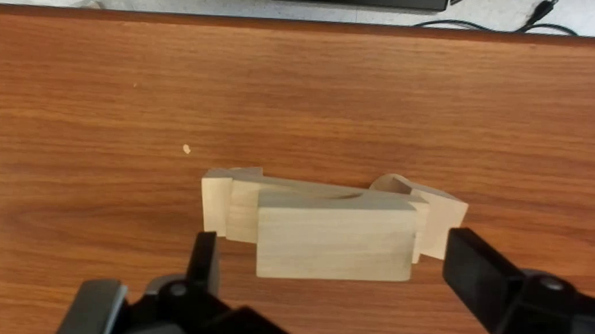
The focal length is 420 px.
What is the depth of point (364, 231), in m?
0.193
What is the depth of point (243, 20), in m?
0.264
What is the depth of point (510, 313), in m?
0.096
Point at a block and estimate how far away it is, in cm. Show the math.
Location: (334, 239)
Edges: (258, 233), (414, 238)
Size in pixels = √((414 - 258)² + (238 - 233)²) = 156 px
Physical size ≈ 7.2 cm
Distance = focal length × physical size / size in pixels = 420 × 7.2 / 156 = 19.4 cm
